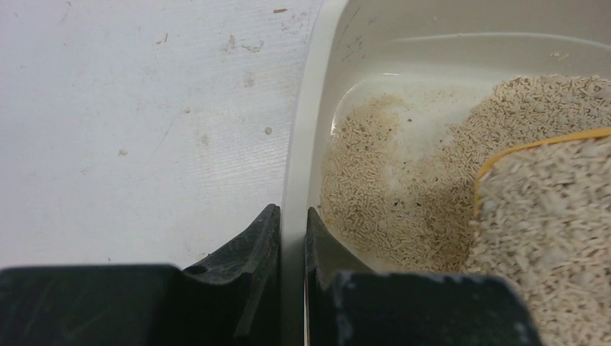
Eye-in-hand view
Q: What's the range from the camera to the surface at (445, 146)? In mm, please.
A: 224
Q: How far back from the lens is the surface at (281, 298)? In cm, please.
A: 11.3
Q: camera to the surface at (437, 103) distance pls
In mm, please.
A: 225
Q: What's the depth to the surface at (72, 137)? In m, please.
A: 0.289
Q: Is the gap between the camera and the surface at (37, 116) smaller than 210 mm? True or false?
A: false
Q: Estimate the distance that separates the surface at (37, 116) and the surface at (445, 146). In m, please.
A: 0.363
